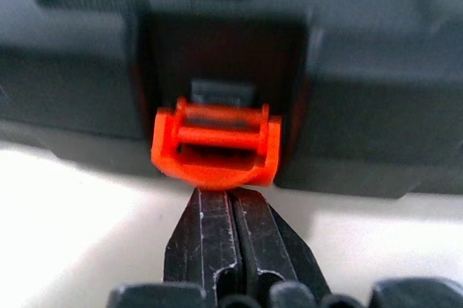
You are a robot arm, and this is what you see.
How wide is the small orange latch located at <213, 146>, so I know how far to open the claw? Round it.
approx. 2cm

In the real world, how long is the small orange latch located at <213, 146>? Round it.
approx. 3cm

What's the range from the camera to the small orange latch located at <213, 146>? Round it.
approx. 8cm

